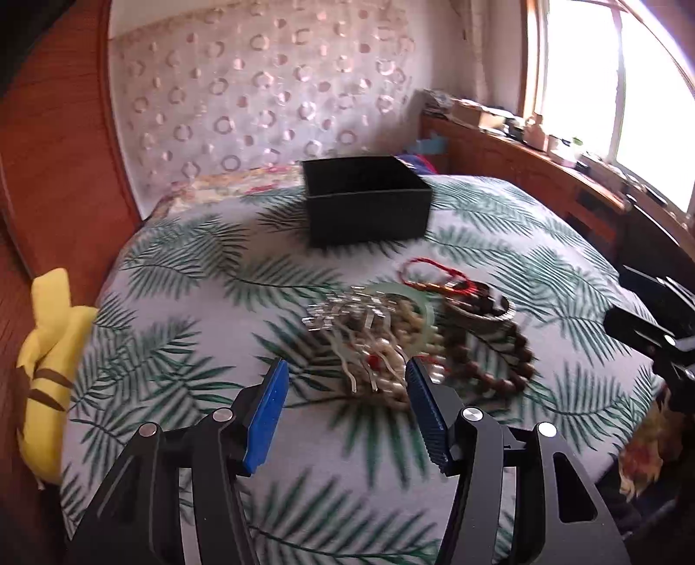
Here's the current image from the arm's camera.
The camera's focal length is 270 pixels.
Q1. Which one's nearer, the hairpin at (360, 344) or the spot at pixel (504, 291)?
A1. The hairpin at (360, 344).

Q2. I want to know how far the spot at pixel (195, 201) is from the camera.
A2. 40.0 inches.

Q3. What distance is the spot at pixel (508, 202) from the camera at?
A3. 14.4 inches.

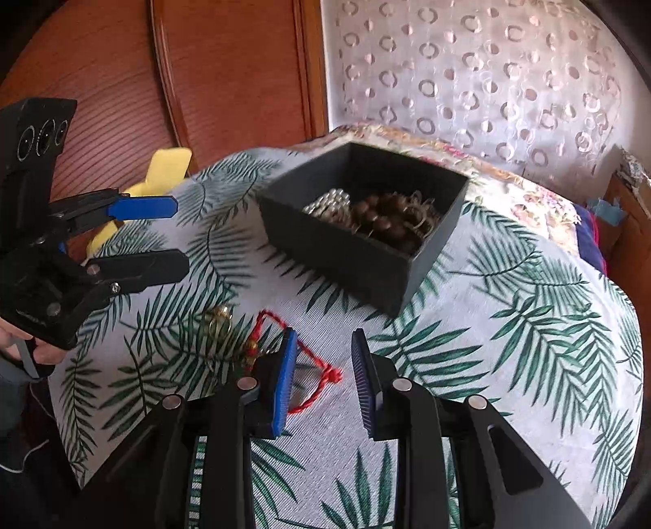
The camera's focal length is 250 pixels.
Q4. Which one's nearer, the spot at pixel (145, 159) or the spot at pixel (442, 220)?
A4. The spot at pixel (442, 220).

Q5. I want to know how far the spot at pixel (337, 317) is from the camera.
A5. 6.6 inches.

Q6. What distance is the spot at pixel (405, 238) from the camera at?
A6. 6.4 inches.

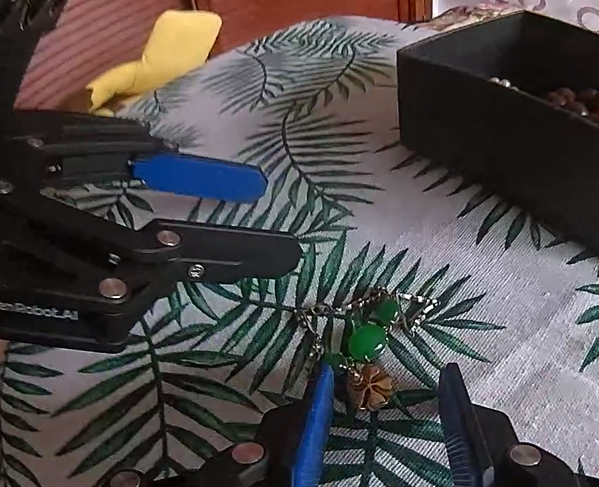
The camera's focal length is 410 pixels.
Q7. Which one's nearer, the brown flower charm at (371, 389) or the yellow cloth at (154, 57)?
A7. The brown flower charm.

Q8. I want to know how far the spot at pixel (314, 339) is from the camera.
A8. 5.7 inches.

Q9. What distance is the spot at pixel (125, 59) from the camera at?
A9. 30.5 inches.

